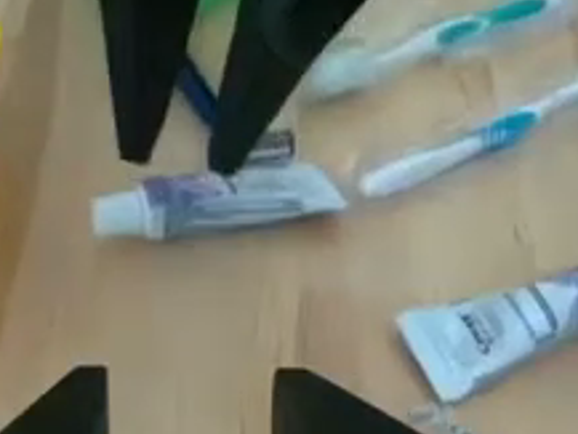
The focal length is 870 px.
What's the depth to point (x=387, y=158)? 16 inches
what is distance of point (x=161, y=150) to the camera 15 inches
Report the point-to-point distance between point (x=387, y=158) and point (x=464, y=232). 2 inches
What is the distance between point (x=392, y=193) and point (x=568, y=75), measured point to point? 5 inches
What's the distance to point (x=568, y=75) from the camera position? 18 inches
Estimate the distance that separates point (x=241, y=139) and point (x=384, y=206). 6 inches
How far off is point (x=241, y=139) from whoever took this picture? 9 inches
